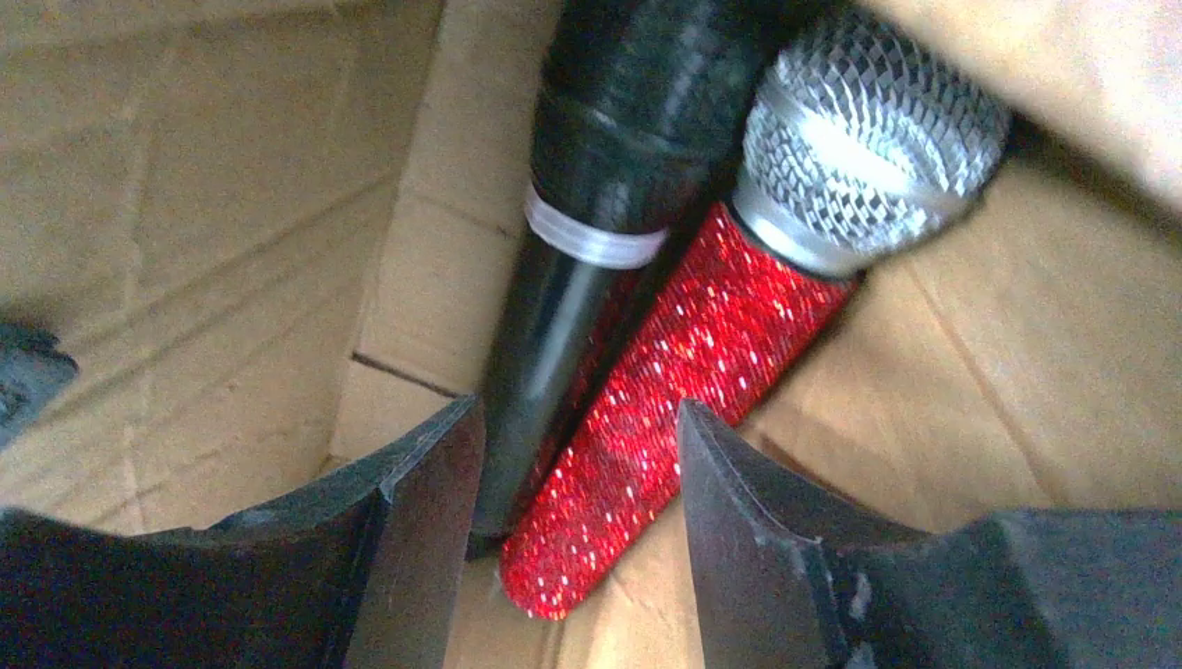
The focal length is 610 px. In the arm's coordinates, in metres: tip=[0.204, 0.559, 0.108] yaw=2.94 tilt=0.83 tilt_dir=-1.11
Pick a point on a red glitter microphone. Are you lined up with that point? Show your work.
Red glitter microphone: at (683, 377)
Going straight down, the gripper lands at: (628, 381)
Offset right in the image ≈ 0.017 m
Offset up in the image ≈ 0.005 m
Image right, in the arm's axes = (cos(yaw), sin(yaw)) = (cos(2.94), sin(2.94)) = (-0.980, 0.200)
Image up, in the arm's axes = (-sin(yaw), cos(yaw)) = (-0.200, -0.980)
Move = offset right * image right + offset up * image up = 0.017 * (-0.980, 0.200) + 0.005 * (-0.200, -0.980) = (-0.018, -0.001) m
Target = tip + move = (0.204, 0.559) + (-0.018, -0.001) = (0.186, 0.558) m
Distance to move = sqrt((-0.018)^2 + (-0.001)^2) = 0.018 m
Lined up (within 0.02 m)? 0.018 < 0.02, so yes
